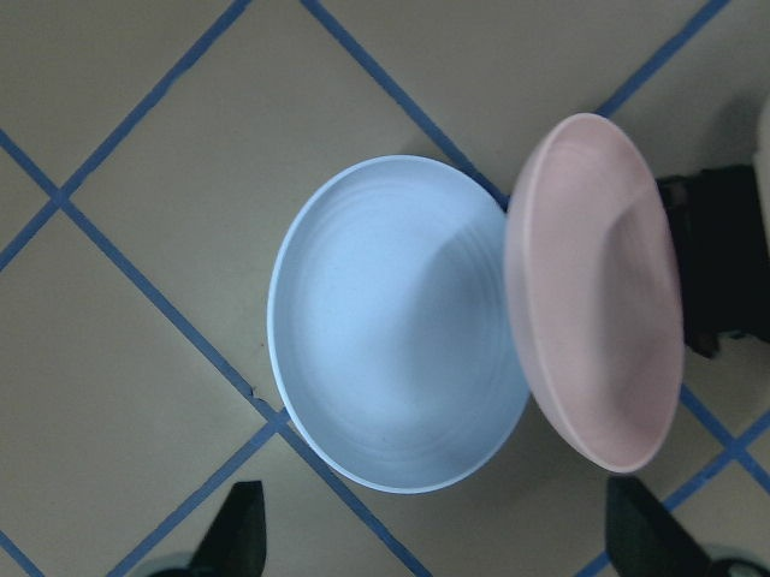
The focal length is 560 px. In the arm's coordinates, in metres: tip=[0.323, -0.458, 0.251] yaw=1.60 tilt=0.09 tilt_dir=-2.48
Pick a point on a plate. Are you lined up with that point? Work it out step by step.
Plate: pixel (400, 378)
Going straight down, the gripper lands at: (425, 361)
Gap right in the picture ≈ -0.018 m
Gap up in the picture ≈ -0.010 m
Picture right, in the arm's axes = (cos(yaw), sin(yaw)) = (cos(1.60), sin(1.60)) = (-0.029, 1.000)
Picture up, in the arm's axes = (-sin(yaw), cos(yaw)) = (-1.000, -0.029)
Move = gap right · picture right + gap up · picture up = -0.018 · (-0.029, 1.000) + (-0.010) · (-1.000, -0.029) = (0.011, -0.018) m
Goal = tip + move = (0.323, -0.458) + (0.011, -0.018) = (0.334, -0.476) m
Distance to move = √(0.011² + (-0.018)²) = 0.021 m
Lined up (within 0.02 m)? 0.021 ≥ 0.02, so no
